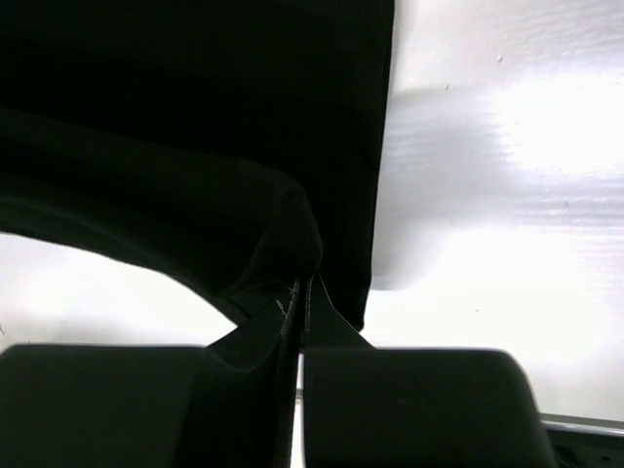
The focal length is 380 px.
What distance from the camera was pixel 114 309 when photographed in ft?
1.158

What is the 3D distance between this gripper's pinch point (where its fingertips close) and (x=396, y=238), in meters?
0.088

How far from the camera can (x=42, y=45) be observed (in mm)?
189

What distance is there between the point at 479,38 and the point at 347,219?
104mm

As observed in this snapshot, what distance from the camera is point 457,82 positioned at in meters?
0.160

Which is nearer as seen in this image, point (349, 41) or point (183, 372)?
point (183, 372)

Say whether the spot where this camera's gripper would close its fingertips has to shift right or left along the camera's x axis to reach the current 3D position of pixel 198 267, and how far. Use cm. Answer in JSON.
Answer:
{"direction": "left", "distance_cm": 6.5}

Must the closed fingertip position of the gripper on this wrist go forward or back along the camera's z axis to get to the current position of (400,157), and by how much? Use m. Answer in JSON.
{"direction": "forward", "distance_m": 0.039}

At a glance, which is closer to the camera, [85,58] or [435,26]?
[435,26]

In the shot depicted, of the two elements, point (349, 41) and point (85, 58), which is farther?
point (85, 58)

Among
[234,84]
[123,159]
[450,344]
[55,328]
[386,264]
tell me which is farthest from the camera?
[55,328]

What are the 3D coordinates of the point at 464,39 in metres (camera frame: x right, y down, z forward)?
(0.057, -0.076, 0.150)

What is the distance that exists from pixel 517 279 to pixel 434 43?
139 millimetres

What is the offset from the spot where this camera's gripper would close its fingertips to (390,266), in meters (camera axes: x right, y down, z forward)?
(0.049, 0.003, 0.086)

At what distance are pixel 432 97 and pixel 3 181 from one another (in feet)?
0.787

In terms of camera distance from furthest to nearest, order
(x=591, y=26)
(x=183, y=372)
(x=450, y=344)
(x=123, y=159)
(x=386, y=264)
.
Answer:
1. (x=450, y=344)
2. (x=386, y=264)
3. (x=123, y=159)
4. (x=591, y=26)
5. (x=183, y=372)

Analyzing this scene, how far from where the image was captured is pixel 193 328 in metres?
0.339

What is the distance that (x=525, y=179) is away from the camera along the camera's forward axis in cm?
18.0

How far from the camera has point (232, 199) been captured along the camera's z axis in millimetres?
205

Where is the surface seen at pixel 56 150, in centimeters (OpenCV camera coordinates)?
(-14.6, -4.4, 20.8)

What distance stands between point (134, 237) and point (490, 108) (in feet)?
0.653

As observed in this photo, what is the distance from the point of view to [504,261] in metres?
0.213

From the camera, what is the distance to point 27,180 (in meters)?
0.221

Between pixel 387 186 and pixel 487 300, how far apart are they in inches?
3.95

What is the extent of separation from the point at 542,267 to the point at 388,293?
91 mm

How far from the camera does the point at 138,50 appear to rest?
17.9cm

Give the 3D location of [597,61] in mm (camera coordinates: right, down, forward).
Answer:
(105, -64, 144)
